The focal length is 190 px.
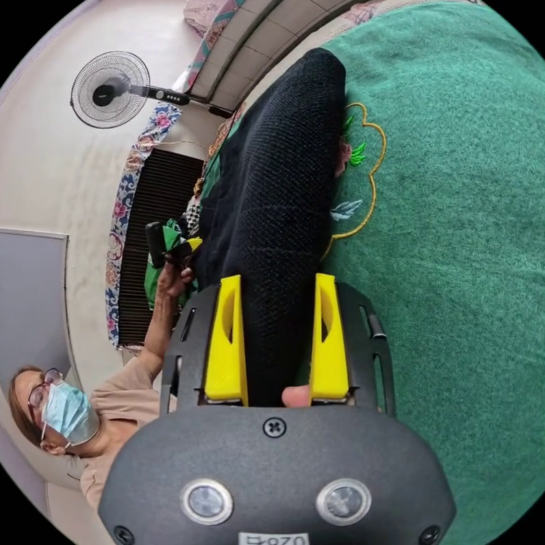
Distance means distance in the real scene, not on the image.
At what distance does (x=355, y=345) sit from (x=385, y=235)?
0.13 metres

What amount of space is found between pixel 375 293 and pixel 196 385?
160 mm

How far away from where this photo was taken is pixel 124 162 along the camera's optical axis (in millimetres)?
1096

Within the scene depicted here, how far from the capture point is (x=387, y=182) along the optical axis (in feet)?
0.51

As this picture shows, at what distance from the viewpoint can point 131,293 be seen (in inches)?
48.18

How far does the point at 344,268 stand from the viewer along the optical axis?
194mm

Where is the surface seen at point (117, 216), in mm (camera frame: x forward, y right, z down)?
(1111, -1126, -413)

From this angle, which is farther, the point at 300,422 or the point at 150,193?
the point at 150,193

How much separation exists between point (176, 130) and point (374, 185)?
169.7 centimetres

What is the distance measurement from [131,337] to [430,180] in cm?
177.5

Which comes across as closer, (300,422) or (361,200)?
(300,422)

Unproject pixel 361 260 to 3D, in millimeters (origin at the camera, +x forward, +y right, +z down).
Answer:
(177, 87, -12)

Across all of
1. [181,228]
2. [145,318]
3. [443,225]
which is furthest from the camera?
[145,318]

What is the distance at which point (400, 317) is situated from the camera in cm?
13.6

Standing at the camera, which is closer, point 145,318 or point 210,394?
point 210,394

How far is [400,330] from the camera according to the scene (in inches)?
5.30

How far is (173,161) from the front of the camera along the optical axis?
1.22m

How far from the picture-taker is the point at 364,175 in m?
0.18

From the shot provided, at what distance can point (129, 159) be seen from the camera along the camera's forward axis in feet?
3.50

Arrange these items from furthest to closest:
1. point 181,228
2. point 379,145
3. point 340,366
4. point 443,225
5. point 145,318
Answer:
point 145,318 → point 181,228 → point 379,145 → point 443,225 → point 340,366

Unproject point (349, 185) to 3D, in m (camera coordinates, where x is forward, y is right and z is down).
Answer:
(0.197, 0.087, -0.100)

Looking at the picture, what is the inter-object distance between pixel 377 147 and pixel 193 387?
0.25 meters

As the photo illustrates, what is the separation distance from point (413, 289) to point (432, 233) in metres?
0.05
